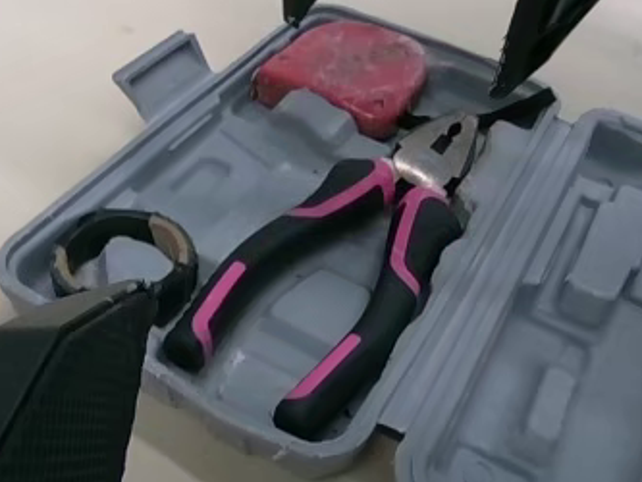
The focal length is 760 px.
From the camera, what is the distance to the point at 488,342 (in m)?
0.22

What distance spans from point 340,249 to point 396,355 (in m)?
0.05

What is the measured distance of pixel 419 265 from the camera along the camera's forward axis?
0.23 metres

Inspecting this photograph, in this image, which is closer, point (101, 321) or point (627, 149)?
point (101, 321)

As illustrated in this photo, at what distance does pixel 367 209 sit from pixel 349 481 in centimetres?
9.3

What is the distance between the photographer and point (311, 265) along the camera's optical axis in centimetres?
24.7

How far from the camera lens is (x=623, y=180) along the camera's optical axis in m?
0.29

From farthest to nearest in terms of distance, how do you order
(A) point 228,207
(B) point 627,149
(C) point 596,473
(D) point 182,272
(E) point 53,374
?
(B) point 627,149 > (A) point 228,207 > (D) point 182,272 > (C) point 596,473 > (E) point 53,374

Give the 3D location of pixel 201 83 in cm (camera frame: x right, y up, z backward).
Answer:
(-4.6, 6.0, -29.4)

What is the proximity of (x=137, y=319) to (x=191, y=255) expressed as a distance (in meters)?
0.14

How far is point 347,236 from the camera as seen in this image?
25.7 cm

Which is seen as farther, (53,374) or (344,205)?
(344,205)

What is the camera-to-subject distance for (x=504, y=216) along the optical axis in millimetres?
259

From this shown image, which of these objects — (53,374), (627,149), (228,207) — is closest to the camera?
(53,374)

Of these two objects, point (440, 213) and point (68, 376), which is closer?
point (68, 376)

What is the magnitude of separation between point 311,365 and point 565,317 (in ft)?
0.27

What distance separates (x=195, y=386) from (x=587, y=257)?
13.2cm

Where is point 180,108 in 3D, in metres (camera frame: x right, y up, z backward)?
(-0.052, 0.049, -0.283)

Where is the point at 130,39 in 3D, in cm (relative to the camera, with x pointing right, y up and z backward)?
(-9.0, 9.5, -36.1)

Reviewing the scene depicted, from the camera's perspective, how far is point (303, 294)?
23.9cm

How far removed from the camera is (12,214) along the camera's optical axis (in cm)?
27.2

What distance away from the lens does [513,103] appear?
0.31 metres

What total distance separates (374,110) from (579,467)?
0.502 feet
